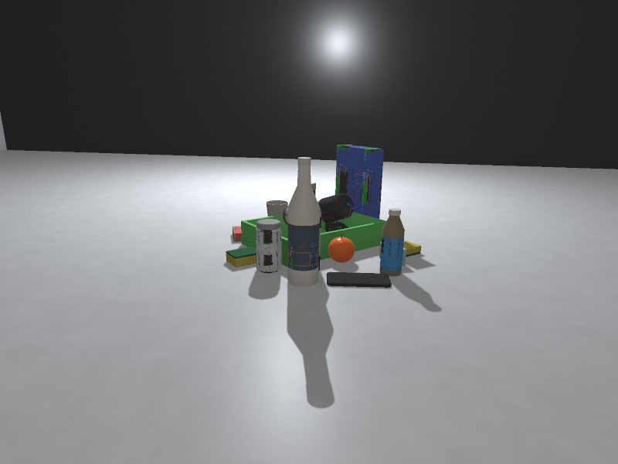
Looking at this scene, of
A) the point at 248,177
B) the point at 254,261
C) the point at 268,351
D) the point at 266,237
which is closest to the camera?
the point at 268,351

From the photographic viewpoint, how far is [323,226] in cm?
150.4

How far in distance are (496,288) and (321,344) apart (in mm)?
508

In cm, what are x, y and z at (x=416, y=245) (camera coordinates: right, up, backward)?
(32.1, -4.0, -125.2)

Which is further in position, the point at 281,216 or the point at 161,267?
the point at 281,216

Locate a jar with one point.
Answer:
(268, 246)

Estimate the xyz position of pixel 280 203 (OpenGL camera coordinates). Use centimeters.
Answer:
(-9.8, 10.0, -145.3)

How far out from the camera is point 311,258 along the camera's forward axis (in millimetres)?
992

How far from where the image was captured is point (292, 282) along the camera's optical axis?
1.012m

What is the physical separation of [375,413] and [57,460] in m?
0.398

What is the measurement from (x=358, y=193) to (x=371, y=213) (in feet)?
0.280

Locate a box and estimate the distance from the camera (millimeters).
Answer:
(360, 177), 1407 millimeters

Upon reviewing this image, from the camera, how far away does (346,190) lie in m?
1.489

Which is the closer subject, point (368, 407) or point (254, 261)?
point (368, 407)

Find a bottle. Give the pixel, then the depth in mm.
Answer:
(303, 230), 967 mm

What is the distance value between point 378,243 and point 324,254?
221 mm

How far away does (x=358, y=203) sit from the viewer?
143.6cm

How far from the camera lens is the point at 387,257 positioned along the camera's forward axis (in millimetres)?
1067

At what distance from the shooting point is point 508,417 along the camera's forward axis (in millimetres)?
579

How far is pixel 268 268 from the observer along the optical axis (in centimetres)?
107.5
